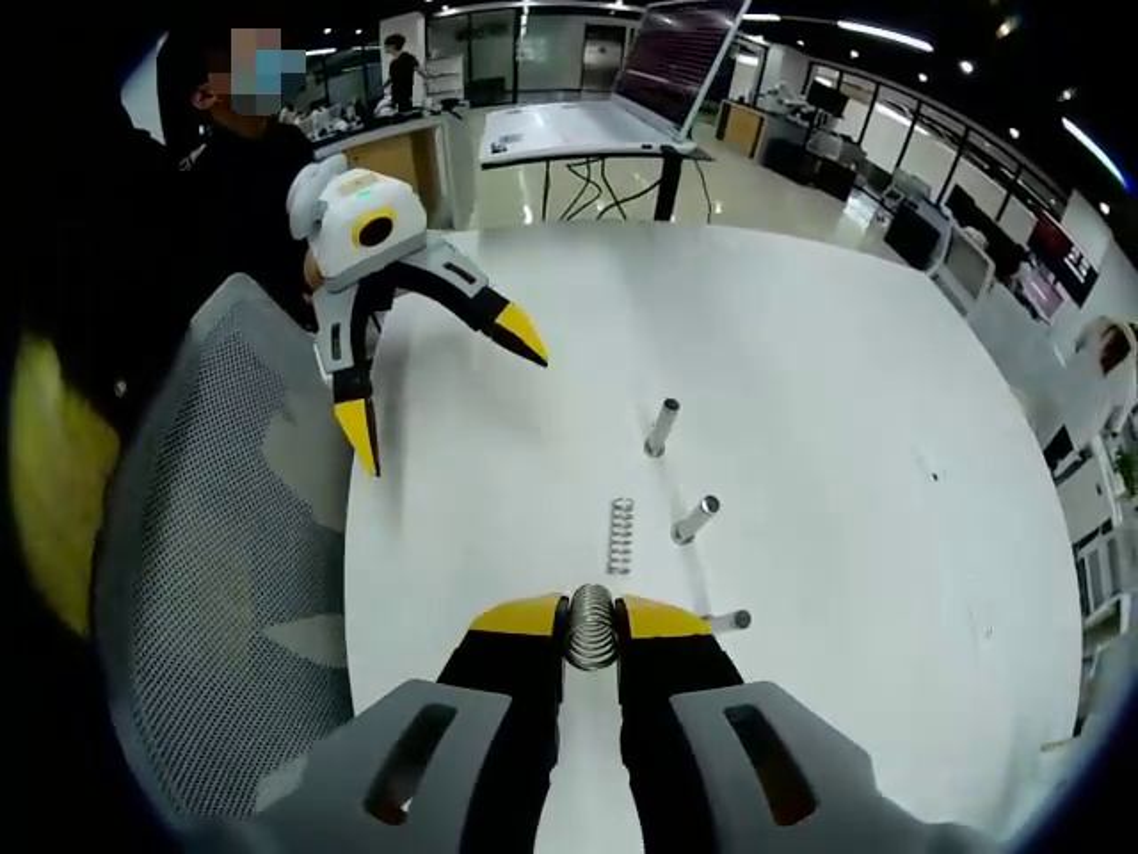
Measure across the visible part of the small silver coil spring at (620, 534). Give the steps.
Actual size ~ 5.2 cm
Opposite edges: (618, 574), (622, 499)
Size in the image = sqrt((622 - 618)**2 + (574 - 499)**2) = 75 px
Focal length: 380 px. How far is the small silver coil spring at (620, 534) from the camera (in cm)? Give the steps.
Depth = focal length * actual size / size in the image = 380 * 5.2 / 75 = 26.3 cm
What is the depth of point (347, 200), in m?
0.148
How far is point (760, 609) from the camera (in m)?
0.226
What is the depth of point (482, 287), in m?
0.240
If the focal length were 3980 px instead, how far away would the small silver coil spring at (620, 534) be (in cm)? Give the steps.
Depth = focal length * actual size / size in the image = 3980 * 5.2 / 75 = 275.9 cm
